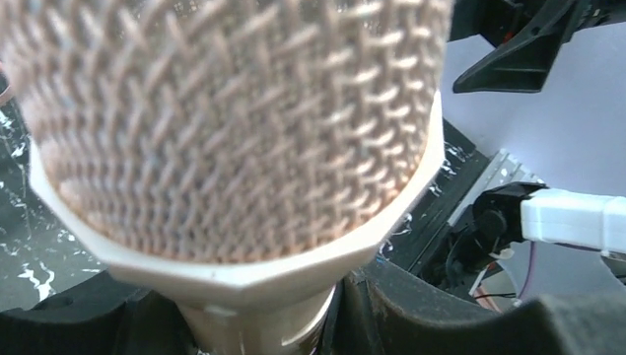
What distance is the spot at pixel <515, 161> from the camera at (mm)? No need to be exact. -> 862 mm
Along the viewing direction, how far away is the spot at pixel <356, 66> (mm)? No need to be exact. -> 52 mm
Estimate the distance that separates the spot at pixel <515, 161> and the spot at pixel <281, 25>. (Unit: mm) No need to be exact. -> 904 mm
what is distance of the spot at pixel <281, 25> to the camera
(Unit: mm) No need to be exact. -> 46 mm
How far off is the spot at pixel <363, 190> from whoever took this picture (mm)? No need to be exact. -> 62 mm
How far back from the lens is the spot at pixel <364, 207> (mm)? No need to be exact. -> 64 mm
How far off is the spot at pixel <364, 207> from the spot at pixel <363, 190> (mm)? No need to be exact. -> 4 mm
